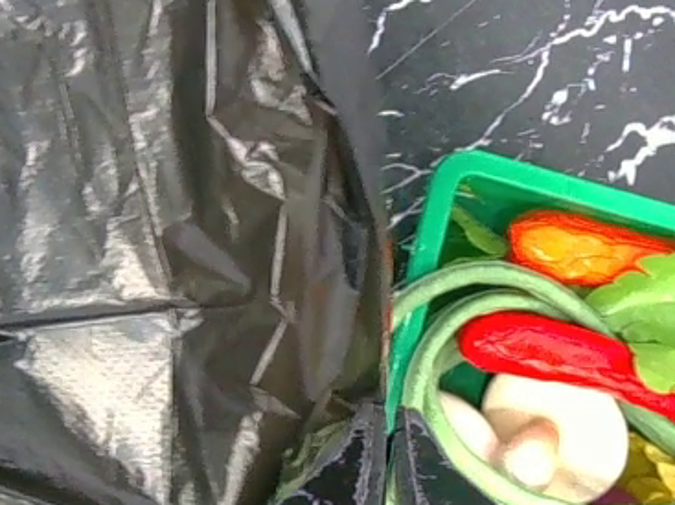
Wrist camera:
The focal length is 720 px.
Which horizontal side of the red pepper does the robot's hand occupy in the photo?
Answer:
left
Is 30 cm of forward travel enough to carry the fingertips beyond the point where they line up with the red pepper? Yes or no?
Answer:
Yes
